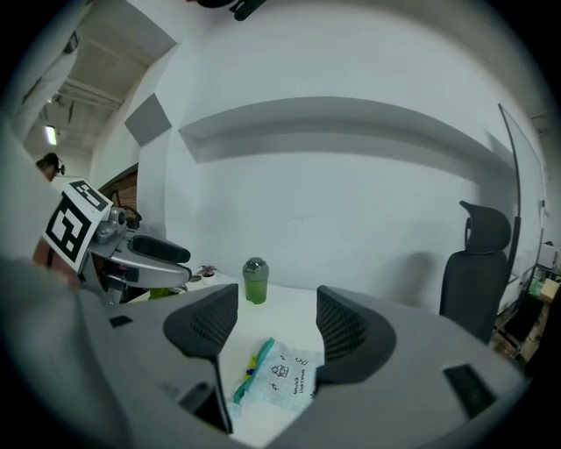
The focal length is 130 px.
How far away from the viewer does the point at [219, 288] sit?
8.1 cm
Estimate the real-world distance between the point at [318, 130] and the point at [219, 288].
63.4 cm
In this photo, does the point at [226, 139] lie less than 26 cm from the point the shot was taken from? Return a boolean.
false
